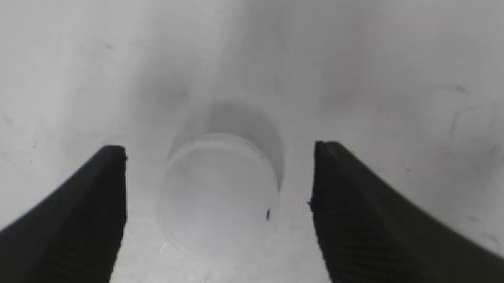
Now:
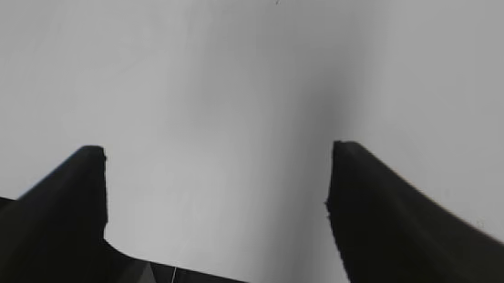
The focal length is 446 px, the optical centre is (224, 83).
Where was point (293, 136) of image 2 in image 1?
out of view
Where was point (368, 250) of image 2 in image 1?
on the gripper
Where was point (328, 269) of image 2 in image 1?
out of view
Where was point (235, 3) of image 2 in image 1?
out of view
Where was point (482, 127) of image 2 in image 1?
out of view
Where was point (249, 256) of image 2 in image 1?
out of view
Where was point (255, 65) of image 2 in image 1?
out of view
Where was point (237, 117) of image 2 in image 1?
out of view
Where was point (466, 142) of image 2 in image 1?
out of view
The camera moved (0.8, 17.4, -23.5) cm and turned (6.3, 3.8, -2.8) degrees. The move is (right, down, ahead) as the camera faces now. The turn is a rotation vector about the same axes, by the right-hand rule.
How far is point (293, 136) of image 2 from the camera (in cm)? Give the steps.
Match in image 1: out of view, so can't triangulate
Depth ≈ 35.8 cm
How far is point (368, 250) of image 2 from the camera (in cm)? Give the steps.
Match in image 1: it moves with the camera, so can't triangulate
Depth ≈ 9.7 cm
